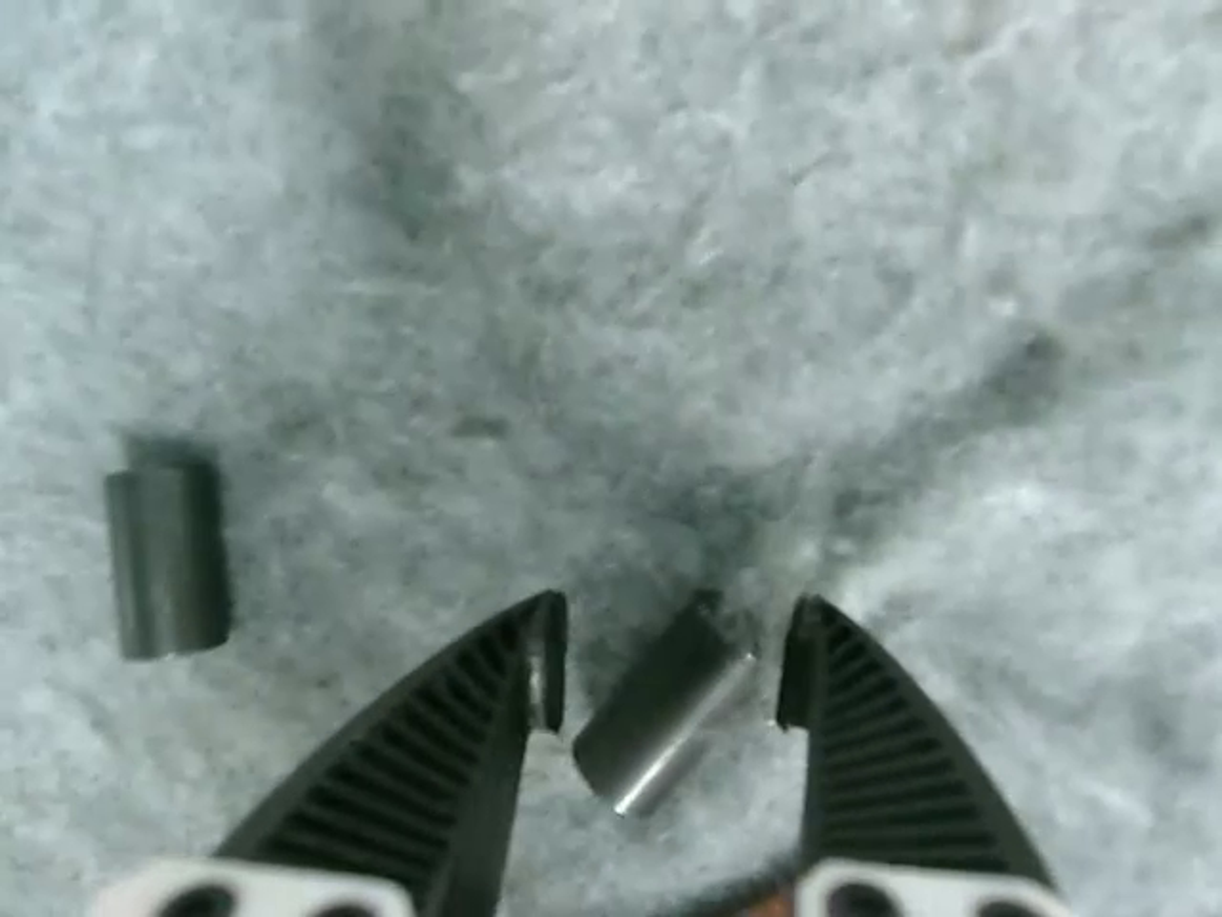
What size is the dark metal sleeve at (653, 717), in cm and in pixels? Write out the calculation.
Real size ≈ 3.2 cm
Edge pixels: (597, 793), (719, 631)
Size in the image = √((719 − 597)² + (793 − 631)²) = 203 px
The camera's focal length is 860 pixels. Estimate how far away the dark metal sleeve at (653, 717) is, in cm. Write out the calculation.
Depth = focal length × real size ÷ size in the image = 860 × 3.2 ÷ 203 = 13.6 cm
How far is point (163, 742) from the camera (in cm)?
17.1
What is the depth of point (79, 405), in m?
0.171
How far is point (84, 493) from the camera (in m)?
0.172
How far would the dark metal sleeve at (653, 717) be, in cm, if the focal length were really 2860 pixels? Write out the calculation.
Depth = focal length × real size ÷ size in the image = 2860 × 3.2 ÷ 203 = 45.1 cm
